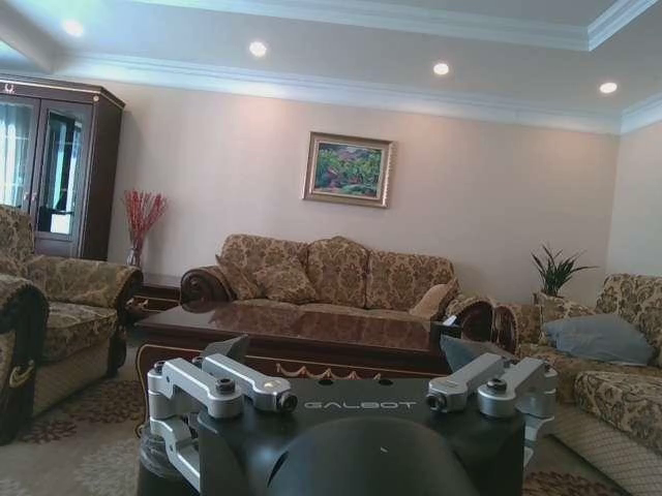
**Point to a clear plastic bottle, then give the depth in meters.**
This photo doesn't show any clear plastic bottle.

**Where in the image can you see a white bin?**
I can't spot any white bin.

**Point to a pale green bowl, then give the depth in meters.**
The camera can't see the pale green bowl from here.

**Let me know the depth of the table at (301, 329). Answer in a sentence.**
That's 1.96m.

